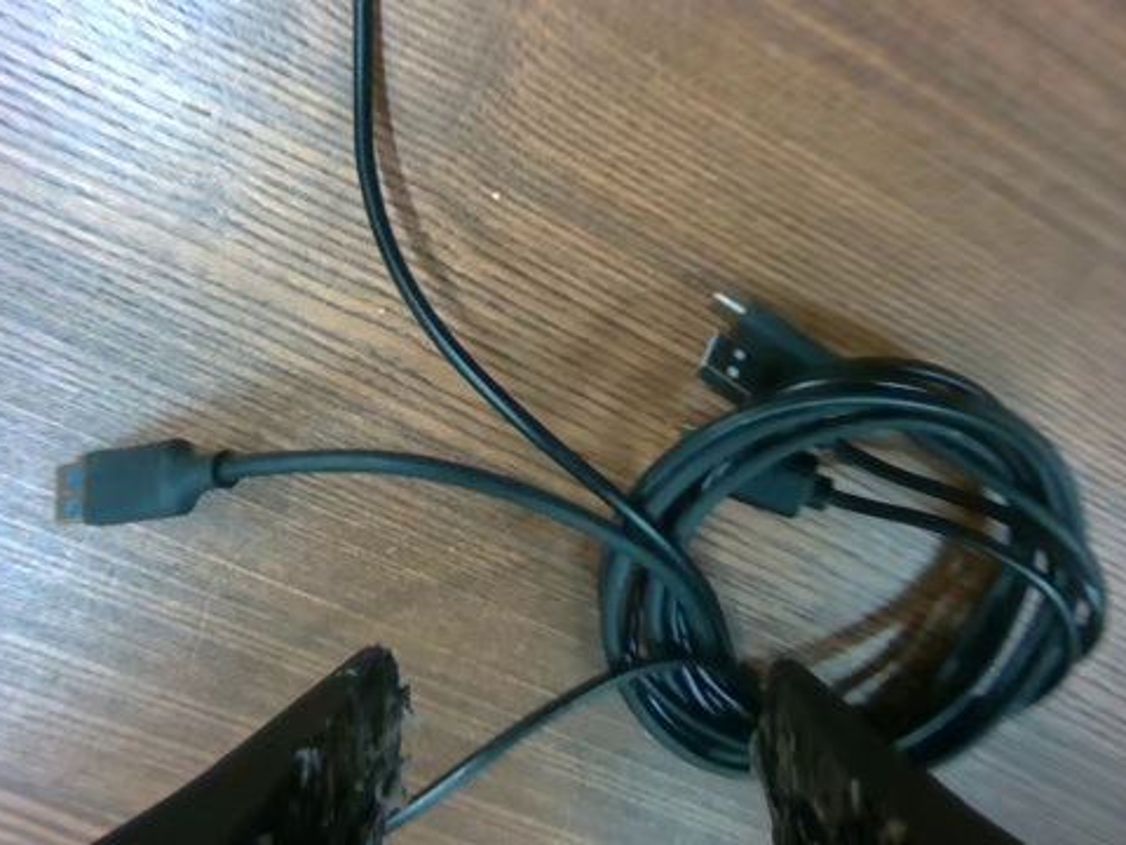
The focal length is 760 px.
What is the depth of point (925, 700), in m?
0.183
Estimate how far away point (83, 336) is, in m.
0.152
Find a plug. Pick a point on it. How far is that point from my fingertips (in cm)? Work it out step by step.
Where the fingertips would meet: at (582, 694), depth ~ 9.5 cm
Plug: at (144, 482), depth ~ 13.7 cm
Forward = object depth - fingertip depth = 13.7 - 9.5 = 4.2 cm
Right of the fingertips ~ -8.0 cm
Down from the fingertips ~ -2.3 cm
Straight-line distance = sqrt(forward**2 + right**2 + down**2) = sqrt(4.2**2 + (-8.0)**2 + (-2.3)**2) = 9.3 cm
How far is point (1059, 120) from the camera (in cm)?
16.0
